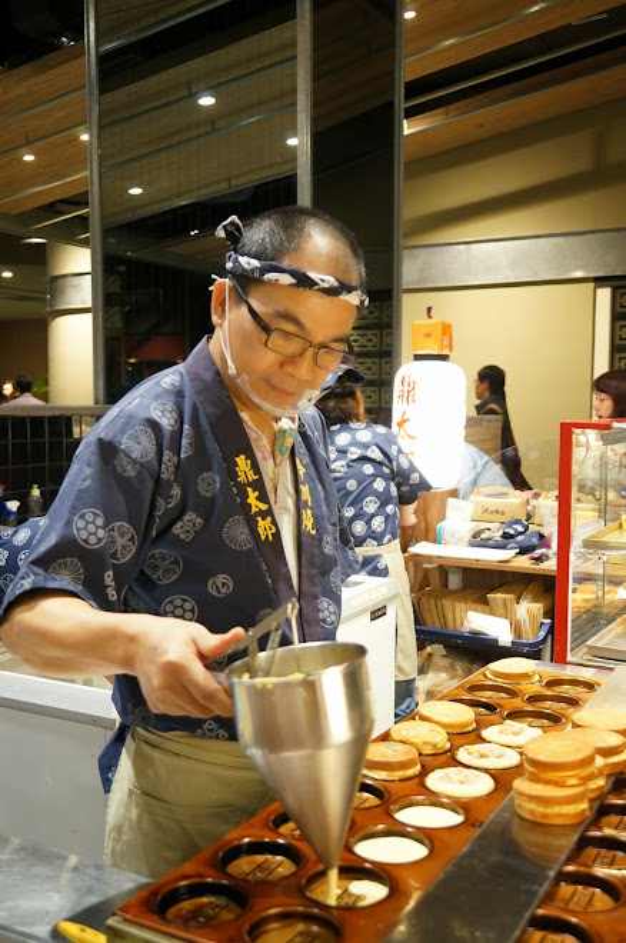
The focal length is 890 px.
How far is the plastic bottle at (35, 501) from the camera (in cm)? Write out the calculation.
Opposite edges: (34, 484), (36, 517)
Real size ~ 16.4 cm
Size in pixels = sqrt((36 - 34)**2 + (517 - 484)**2) = 33 px
Distance = focal length * real size / size in pixels = 890 * 16.4 / 33 = 442.3 cm
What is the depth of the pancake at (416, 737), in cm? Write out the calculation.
Opposite edges: (395, 724), (448, 750)
Real size ~ 11.8 cm
Size in pixels = sqrt((448 - 395)**2 + (750 - 724)**2) = 59 px
Distance = focal length * real size / size in pixels = 890 * 11.8 / 59 = 178.0 cm
